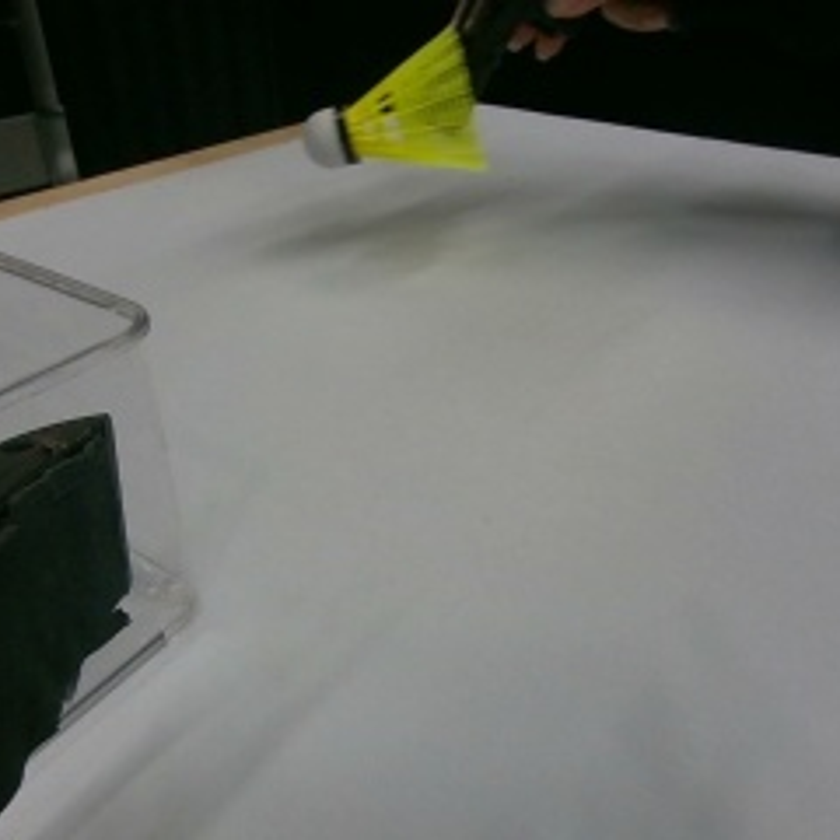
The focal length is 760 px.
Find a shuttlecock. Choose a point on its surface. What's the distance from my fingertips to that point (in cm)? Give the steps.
Where the fingertips would meet: pixel (491, 471), depth ≈ 11.4 cm
Shuttlecock: pixel (400, 117), depth ≈ 34.9 cm
Ahead = object depth - fingertip depth = 34.9 - 11.4 = 23.5 cm
Right of the fingertips ≈ -2.2 cm
Down from the fingertips ≈ -14.7 cm
Straight-line distance = √(ahead² + right² + down²) = √(23.5² + (-2.2)² + (-14.7)²) = 27.8 cm
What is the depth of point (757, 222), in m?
0.439
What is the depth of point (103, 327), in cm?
15.5
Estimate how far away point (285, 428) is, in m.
0.257
